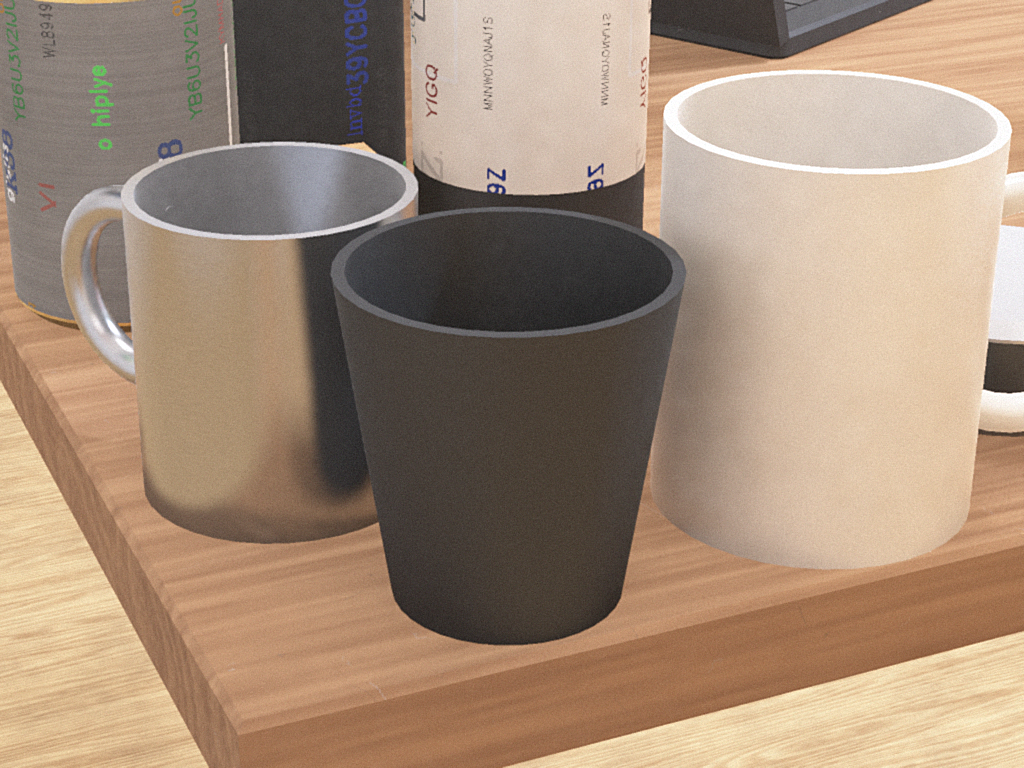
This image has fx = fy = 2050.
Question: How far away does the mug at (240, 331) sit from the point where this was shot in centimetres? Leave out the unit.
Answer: 49.1

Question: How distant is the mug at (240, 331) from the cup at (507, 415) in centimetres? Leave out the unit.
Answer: 8.6

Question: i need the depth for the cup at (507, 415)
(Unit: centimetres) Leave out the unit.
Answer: 43.8

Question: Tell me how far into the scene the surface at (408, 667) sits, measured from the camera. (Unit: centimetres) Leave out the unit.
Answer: 46.4

